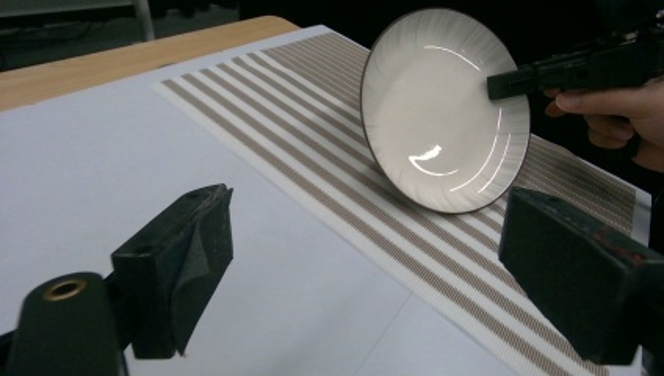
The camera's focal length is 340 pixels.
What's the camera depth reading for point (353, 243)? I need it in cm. From the viewpoint of this photo, point (353, 243) is 26.0 centimetres away.
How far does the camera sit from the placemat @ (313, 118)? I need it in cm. Seen from the camera, the placemat @ (313, 118) lies at a depth of 35.9 centimetres.
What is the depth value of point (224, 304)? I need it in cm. Relative to the camera, point (224, 304) sits at a depth of 21.0 centimetres.
